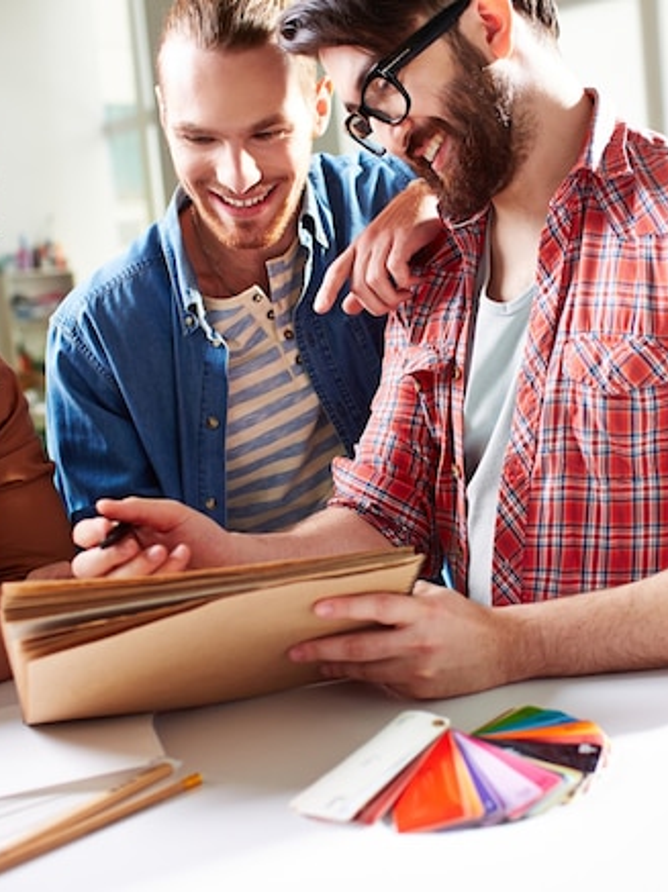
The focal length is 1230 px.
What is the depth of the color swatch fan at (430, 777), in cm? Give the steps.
Edge pixels: (321, 777), (602, 767)
Physical size ≈ 21.3 cm
Size in the image = sqrt((602 - 321)^2 + (777 - 767)^2) = 281 px
Depth = focal length * physical size / size in the image = 1230 * 21.3 / 281 = 93.2 cm
